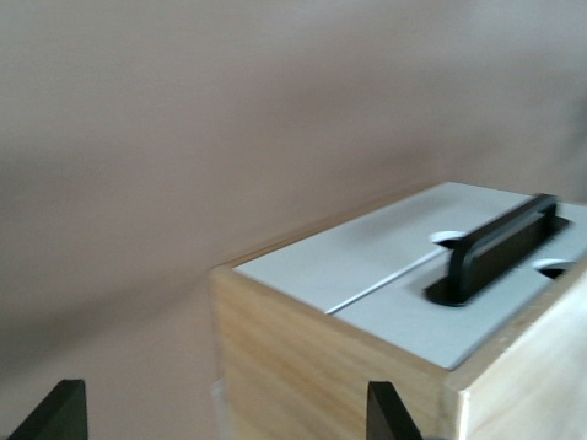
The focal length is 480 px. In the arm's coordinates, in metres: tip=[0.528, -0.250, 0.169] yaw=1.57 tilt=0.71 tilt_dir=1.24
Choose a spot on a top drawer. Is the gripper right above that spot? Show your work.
Top drawer: pixel (415, 321)
Going straight down, the gripper lands at: (60, 247)
Offset right in the picture ≈ 0.157 m
Offset up in the picture ≈ -0.044 m
Picture right, in the arm's axes = (cos(yaw), sin(yaw)) = (cos(1.57), sin(1.57)) = (0.001, 1.000)
Picture up, in the arm's axes = (-sin(yaw), cos(yaw)) = (-1.000, 0.001)
Move = offset right × picture right + offset up × picture up = 0.157 × (0.001, 1.000) + (-0.044) × (-1.000, 0.001) = (0.044, 0.157) m
Target = tip + move = (0.528, -0.250) + (0.044, 0.157) = (0.572, -0.093) m
Distance to move = √(0.044² + 0.157²) = 0.163 m
Lined up (within 0.02 m)? 0.163 ≥ 0.02, so no
